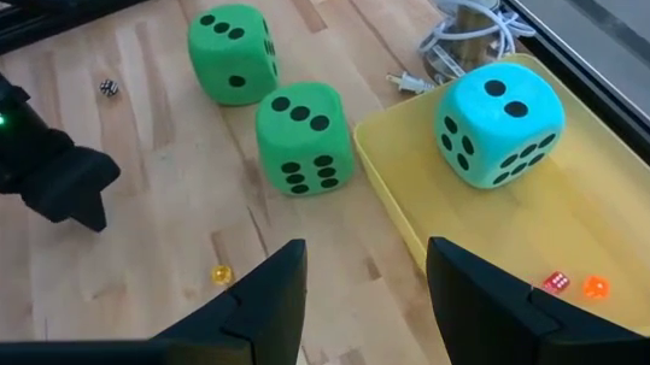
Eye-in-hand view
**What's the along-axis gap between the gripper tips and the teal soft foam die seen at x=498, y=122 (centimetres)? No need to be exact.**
22 centimetres along the approach axis.

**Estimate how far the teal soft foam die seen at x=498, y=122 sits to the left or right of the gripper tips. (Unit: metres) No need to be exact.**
My estimate is 0.12 metres right.

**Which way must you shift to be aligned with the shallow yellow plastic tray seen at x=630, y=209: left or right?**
For the shallow yellow plastic tray seen at x=630, y=209, it's right.

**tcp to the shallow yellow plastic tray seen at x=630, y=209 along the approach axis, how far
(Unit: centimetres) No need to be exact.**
Still 21 centimetres.

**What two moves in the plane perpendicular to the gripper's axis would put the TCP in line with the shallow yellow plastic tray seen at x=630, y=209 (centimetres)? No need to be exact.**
In the end effector's frame, pointing the fingers straight at the shallow yellow plastic tray seen at x=630, y=209 calls for a shift of 24 centimetres right and 7 centimetres down.

